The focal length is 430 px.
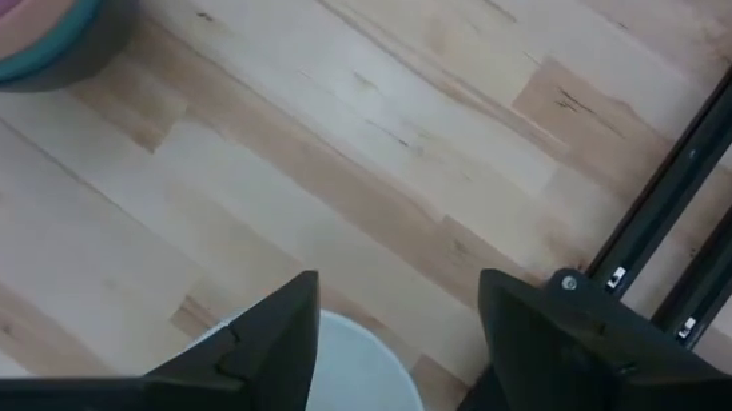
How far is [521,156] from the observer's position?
30.6cm

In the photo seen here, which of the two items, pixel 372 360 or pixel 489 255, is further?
pixel 489 255

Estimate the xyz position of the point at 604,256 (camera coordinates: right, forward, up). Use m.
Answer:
(0.160, 0.291, -0.034)

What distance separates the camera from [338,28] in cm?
30.9

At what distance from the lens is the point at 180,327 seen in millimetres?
302

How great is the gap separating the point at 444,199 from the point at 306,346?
227mm

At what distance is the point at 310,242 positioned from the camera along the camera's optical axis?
0.304m

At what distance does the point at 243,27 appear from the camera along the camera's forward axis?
1.014ft

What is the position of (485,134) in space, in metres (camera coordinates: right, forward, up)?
(0.084, 0.306, 0.050)

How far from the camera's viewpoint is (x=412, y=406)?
0.233 m

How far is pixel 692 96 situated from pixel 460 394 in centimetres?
26.5

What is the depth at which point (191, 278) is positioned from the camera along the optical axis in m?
0.303

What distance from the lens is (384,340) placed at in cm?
30.3

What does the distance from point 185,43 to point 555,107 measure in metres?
0.267

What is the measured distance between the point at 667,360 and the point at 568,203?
0.864 ft

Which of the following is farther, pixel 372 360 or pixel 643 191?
pixel 643 191

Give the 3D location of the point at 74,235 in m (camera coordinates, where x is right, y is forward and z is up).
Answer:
(-0.209, 0.304, -0.022)

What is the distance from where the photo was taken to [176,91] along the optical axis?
0.308m

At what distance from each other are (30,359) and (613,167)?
0.436 m

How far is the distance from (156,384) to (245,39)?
1.016 ft

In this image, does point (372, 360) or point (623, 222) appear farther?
point (623, 222)
